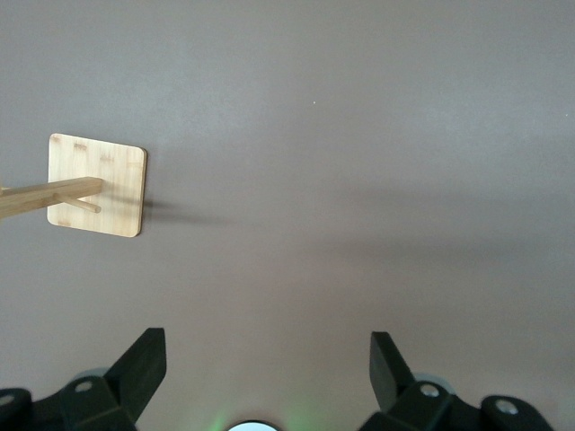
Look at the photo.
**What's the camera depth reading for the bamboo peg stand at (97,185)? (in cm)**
Roughly 58.7 centimetres from the viewpoint.

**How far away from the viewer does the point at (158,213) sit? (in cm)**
Close to 62.2 centimetres.

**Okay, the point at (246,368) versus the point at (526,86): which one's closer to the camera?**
The point at (526,86) is nearer.

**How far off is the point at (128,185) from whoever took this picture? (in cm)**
The point at (128,185) sits about 60.2 centimetres away.

